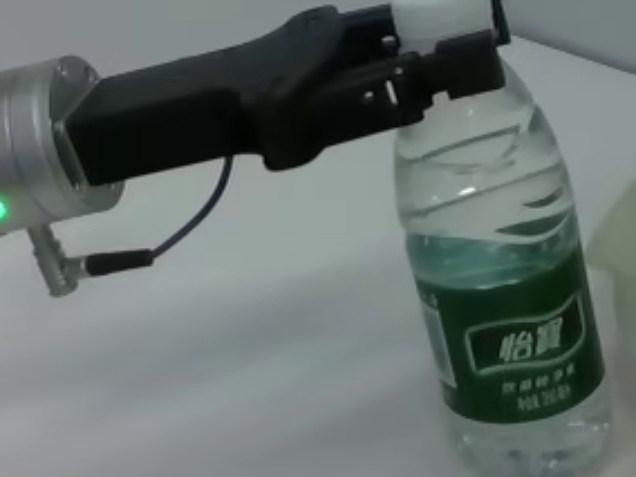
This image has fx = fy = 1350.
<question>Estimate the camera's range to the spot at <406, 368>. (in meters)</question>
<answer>The depth of the spot at <406, 368> is 0.583 meters.</answer>
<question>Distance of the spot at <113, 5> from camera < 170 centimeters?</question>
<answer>Yes</answer>
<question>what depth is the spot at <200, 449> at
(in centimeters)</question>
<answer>Seen from the camera, the spot at <200, 449> lies at a depth of 57.1 centimeters.</answer>
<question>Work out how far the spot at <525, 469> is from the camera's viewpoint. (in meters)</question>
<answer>The range from the camera to the spot at <525, 469> is 0.485 meters.</answer>
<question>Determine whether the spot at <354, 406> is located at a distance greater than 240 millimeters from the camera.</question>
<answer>Yes</answer>
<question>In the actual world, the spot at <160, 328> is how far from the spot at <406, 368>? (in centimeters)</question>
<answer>A straight line from the spot at <160, 328> to the spot at <406, 368> would be 15.1 centimeters long.</answer>
